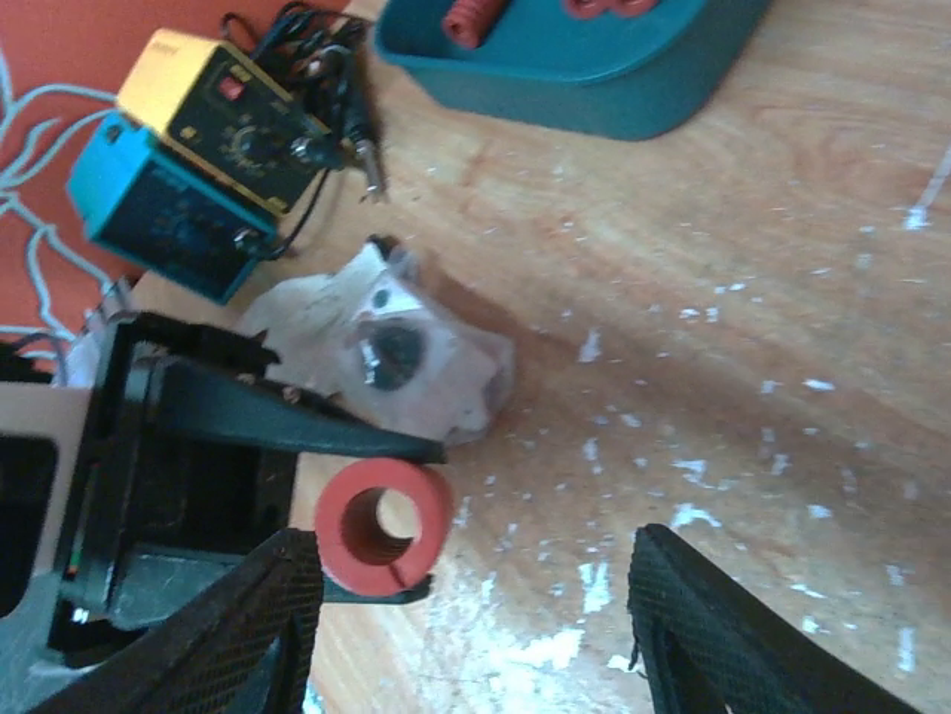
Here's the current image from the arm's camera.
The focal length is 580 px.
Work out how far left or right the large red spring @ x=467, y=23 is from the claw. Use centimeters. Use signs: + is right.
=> -1
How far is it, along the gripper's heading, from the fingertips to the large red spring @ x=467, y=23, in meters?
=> 0.41
